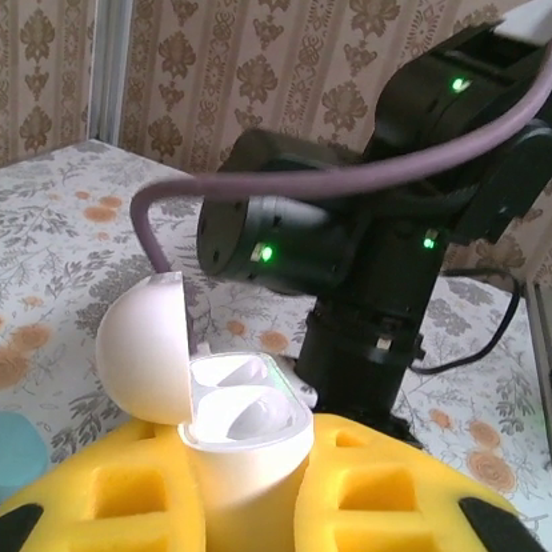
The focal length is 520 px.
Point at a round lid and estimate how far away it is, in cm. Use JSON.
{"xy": [143, 336], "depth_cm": 7.3}
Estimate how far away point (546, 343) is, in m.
0.606
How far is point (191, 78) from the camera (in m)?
0.834
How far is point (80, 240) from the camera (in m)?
0.586
